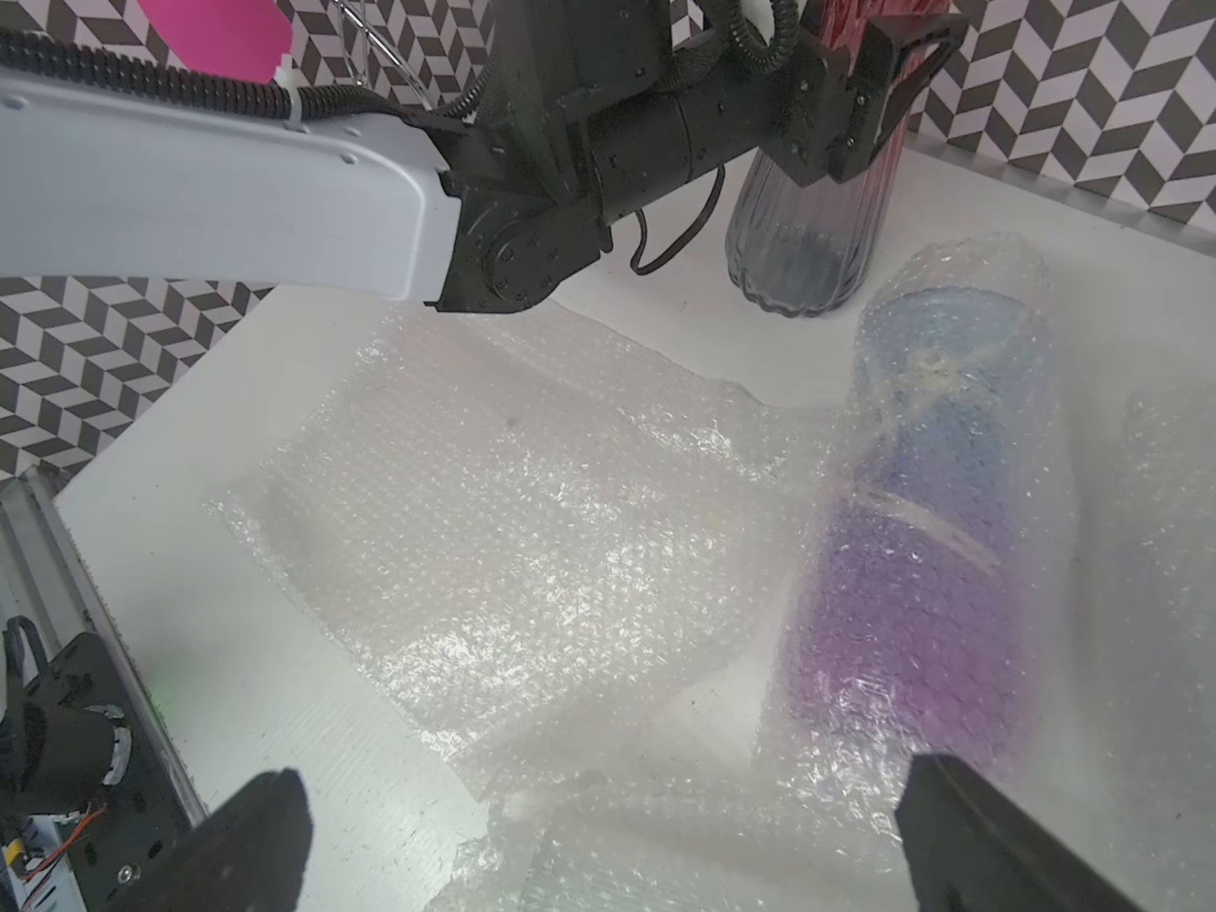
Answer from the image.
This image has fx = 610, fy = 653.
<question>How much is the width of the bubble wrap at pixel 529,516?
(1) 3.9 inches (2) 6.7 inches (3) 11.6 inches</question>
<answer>(3)</answer>
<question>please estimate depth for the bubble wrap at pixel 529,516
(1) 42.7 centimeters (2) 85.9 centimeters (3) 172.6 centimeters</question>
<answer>(1)</answer>
